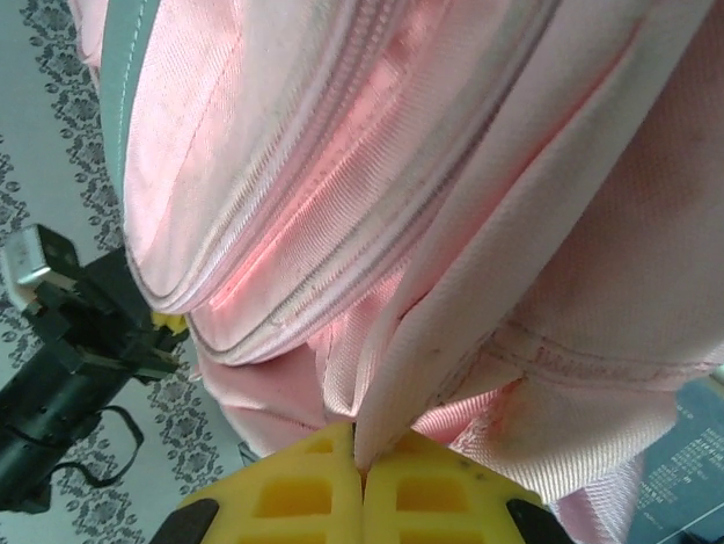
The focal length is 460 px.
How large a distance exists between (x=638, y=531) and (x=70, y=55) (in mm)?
788

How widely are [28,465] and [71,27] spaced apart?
601mm

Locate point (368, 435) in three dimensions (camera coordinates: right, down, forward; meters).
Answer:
(0.001, 0.026, 0.073)

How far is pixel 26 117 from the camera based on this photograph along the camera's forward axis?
583 mm

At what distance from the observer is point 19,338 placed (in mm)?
568

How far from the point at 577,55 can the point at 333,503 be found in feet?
0.229

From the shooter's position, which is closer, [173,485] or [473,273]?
[473,273]

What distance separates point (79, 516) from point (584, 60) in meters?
0.762

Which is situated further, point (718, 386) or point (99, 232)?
point (99, 232)

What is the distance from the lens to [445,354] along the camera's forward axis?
7.2 cm

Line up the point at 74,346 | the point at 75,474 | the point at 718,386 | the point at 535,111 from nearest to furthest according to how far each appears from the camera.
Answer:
the point at 535,111 → the point at 718,386 → the point at 74,346 → the point at 75,474

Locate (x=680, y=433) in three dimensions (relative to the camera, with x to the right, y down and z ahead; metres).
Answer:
(0.141, 0.071, 0.199)

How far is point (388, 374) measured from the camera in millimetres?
72

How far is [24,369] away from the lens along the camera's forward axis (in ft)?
0.910

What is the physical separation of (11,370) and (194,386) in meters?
0.232

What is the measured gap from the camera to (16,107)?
1.896 ft

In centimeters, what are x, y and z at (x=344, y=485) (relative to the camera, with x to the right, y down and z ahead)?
(-0.3, 3.1, 6.7)

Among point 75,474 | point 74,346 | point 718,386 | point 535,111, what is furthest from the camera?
point 75,474

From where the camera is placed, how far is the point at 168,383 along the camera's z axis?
0.675 meters

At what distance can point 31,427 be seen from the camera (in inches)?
10.58

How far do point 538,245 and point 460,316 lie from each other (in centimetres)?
1.6

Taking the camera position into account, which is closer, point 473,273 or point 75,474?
point 473,273

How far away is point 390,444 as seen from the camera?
7.4 cm
